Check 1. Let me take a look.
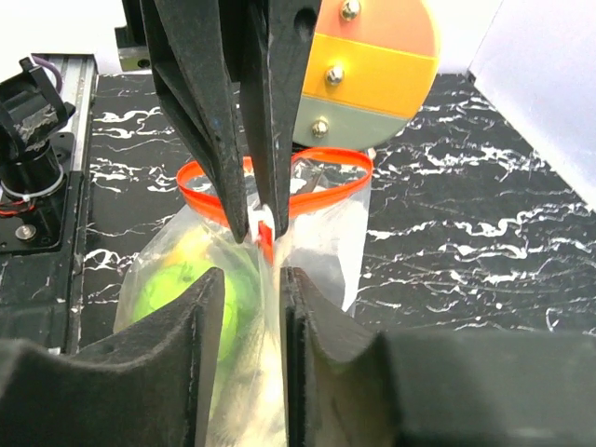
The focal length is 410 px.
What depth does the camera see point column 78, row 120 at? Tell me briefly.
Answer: The depth is 0.558 m.
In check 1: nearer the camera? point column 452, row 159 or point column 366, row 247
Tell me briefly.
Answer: That would be point column 366, row 247.
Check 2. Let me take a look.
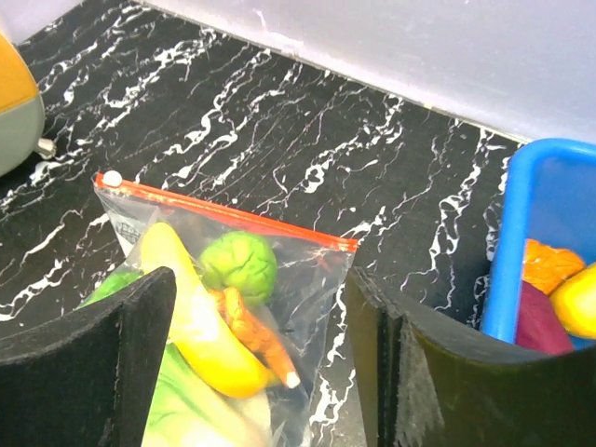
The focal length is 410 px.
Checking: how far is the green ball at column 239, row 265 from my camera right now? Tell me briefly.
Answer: Around 0.318 m.
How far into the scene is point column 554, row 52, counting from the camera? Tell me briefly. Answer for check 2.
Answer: About 0.435 m.
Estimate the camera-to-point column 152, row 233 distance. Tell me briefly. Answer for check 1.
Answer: About 0.451 m.
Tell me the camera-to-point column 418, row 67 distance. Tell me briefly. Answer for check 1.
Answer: Approximately 0.469 m.
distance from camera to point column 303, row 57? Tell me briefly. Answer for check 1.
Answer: I'd estimate 0.139 m.
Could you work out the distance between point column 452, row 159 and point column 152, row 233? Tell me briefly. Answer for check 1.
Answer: Looks like 0.464 m.
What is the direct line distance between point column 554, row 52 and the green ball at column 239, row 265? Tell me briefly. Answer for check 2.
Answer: My estimate is 0.399 m.
